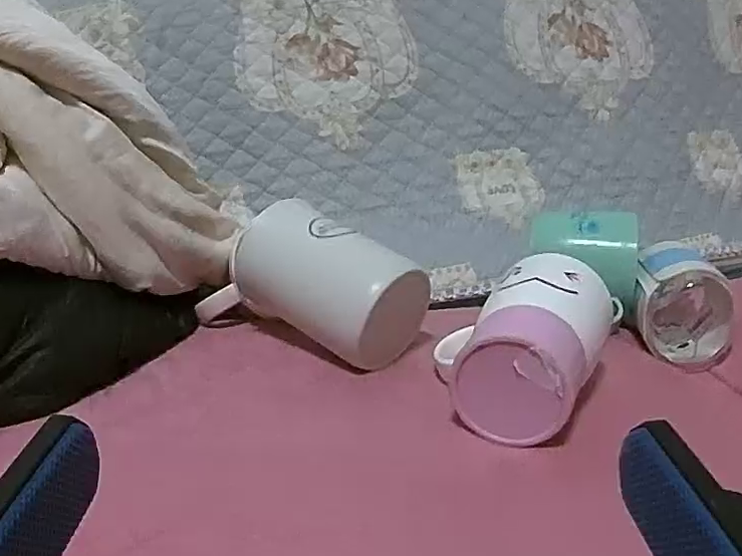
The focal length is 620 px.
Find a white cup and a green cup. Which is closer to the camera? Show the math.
White cup: pixel (298, 267), depth ~ 38.8 cm
Green cup: pixel (599, 240), depth ~ 45.4 cm
Compare the depths: 38.8 < 45.4
Closer: white cup
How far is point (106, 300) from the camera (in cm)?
38.4
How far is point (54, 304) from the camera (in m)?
0.35
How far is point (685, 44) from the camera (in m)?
0.66
